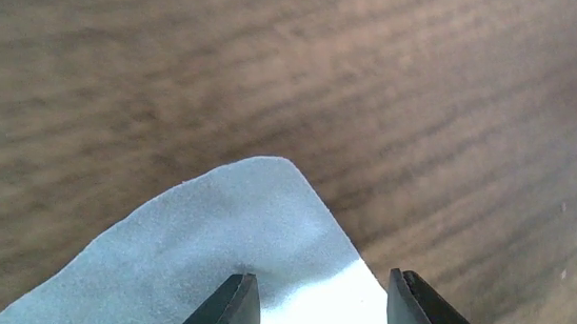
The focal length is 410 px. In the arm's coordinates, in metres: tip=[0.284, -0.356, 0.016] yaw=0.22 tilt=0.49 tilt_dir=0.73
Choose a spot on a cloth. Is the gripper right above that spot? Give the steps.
Cloth: pixel (252, 216)
Where the gripper would land: (308, 278)
Gap right in the picture: about -0.013 m
Gap up in the picture: about 0.018 m
Picture right, in the arm's axes = (cos(yaw), sin(yaw)) = (cos(0.22), sin(0.22)) = (0.976, 0.218)
Picture up, in the arm's axes = (-sin(yaw), cos(yaw)) = (-0.218, 0.976)
Move = gap right * picture right + gap up * picture up = -0.013 * (0.976, 0.218) + 0.018 * (-0.218, 0.976) = (-0.017, 0.015) m
Target = tip + move = (0.284, -0.356) + (-0.017, 0.015) = (0.267, -0.341) m
Distance to move = sqrt((-0.017)^2 + 0.015^2) = 0.023 m
Lined up (within 0.02 m)? 0.023 >= 0.02, so no
